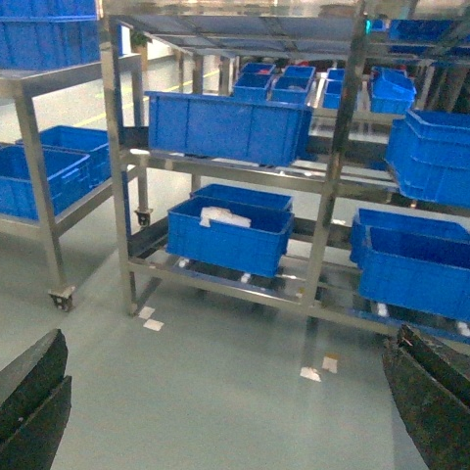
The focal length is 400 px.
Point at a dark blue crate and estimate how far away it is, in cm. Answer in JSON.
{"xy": [252, 250], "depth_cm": 133.4}
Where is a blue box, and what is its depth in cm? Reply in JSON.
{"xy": [193, 124], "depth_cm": 115.0}
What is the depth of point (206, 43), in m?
1.38
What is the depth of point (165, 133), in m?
1.20
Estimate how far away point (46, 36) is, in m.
1.35
